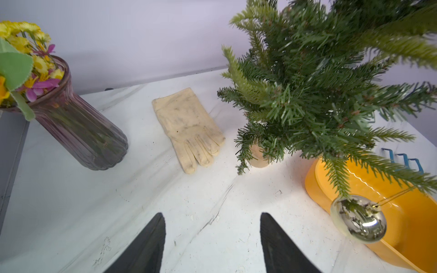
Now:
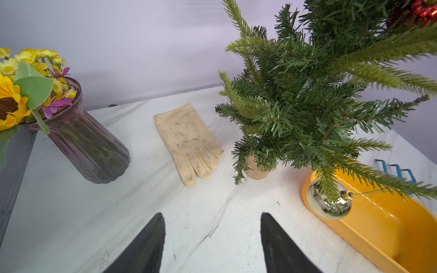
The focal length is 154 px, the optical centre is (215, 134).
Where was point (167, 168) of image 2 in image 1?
[166, 155]
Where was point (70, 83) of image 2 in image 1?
[57, 63]
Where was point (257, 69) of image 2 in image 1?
[264, 48]
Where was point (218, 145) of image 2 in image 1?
[219, 132]
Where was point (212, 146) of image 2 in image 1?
[214, 133]
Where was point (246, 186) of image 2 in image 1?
[248, 174]
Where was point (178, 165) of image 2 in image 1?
[177, 152]
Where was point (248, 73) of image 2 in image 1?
[253, 53]
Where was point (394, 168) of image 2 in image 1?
[401, 157]
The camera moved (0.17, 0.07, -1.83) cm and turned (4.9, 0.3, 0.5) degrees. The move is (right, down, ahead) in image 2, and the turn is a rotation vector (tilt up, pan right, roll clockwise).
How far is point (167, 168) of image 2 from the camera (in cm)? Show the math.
Same point in image 1: (166, 155)
Lens distortion: small
Without the rotation = (166, 155) rotated by (-4.9, -0.3, -0.5) degrees = (165, 169)
Parallax in x = 165 − 167 = -2 px, too small to triangulate
Depth ≈ 40.6 cm
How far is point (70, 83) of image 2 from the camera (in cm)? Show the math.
Same point in image 1: (57, 63)
Lens distortion: small, but non-square pixels can throw off triangulation
Depth ≈ 24.4 cm
